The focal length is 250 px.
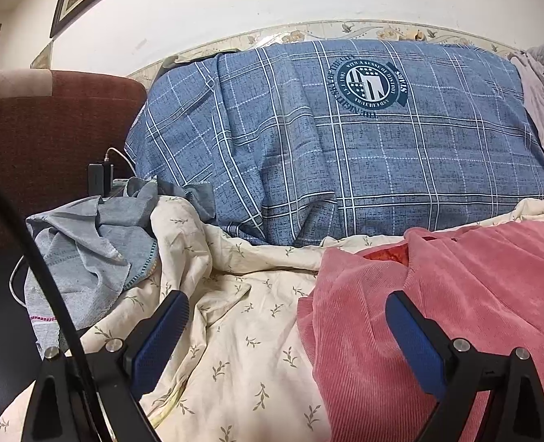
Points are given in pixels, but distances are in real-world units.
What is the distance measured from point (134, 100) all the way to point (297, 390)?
2.870ft

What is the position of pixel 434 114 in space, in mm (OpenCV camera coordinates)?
(310, -209, 374)

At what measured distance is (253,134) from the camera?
429 millimetres

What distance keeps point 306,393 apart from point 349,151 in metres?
0.372

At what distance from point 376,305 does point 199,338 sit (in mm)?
187

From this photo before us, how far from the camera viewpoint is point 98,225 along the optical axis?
0.293 m

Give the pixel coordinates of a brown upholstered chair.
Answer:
[43,126]

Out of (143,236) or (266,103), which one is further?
(266,103)

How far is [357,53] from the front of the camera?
1.342 ft

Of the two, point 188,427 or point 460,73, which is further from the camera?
point 460,73

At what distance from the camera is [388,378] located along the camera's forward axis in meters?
0.120

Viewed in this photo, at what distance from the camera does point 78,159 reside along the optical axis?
475 millimetres

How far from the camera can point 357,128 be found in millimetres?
409

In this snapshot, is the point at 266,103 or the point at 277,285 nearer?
the point at 277,285

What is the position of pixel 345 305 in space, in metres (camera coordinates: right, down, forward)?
(0.058, 0.067, 0.184)

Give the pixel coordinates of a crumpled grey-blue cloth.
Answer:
[91,251]

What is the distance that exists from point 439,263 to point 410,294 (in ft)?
0.168

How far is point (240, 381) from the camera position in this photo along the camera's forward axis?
193 mm

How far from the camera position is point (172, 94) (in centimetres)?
47.4
